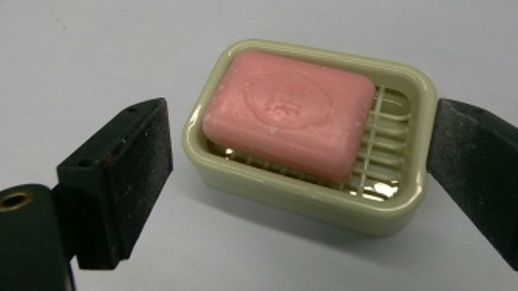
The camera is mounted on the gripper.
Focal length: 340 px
Teleop here, how wide is the pink soap bar at pixel 289,107 so I can set the jaws?
It measures about 5.2 cm.
How long is the pink soap bar at pixel 289,107 at its longest point?
My estimate is 7.4 cm.
